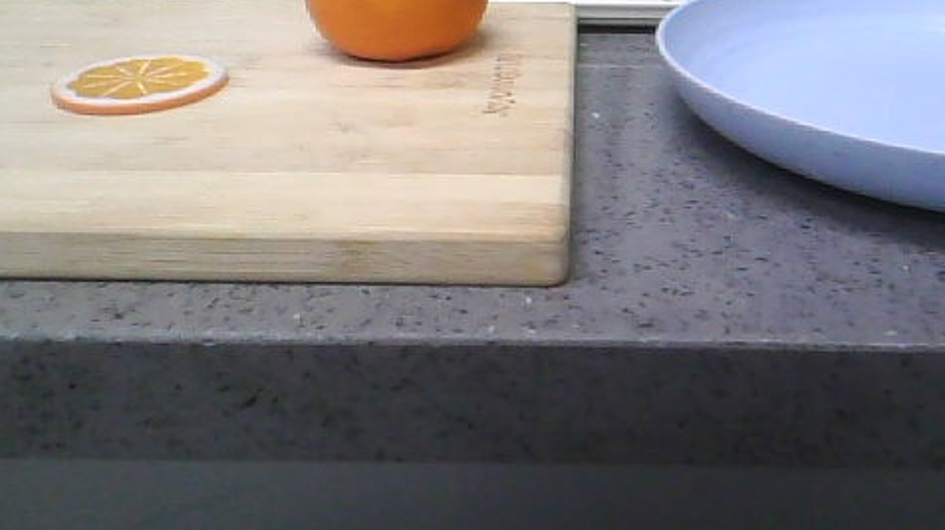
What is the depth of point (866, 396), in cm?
24.9
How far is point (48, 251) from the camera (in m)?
0.26
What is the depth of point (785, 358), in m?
0.24
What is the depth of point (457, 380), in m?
0.25
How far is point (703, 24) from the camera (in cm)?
42.0
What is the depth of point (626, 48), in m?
0.49
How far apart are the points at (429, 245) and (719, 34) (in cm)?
21.1
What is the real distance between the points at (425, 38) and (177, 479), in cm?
17.9
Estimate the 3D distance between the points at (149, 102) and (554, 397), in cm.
18.4
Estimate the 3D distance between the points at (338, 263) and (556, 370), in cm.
6.6
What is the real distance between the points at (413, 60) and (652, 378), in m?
0.19
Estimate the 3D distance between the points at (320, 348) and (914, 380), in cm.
15.0
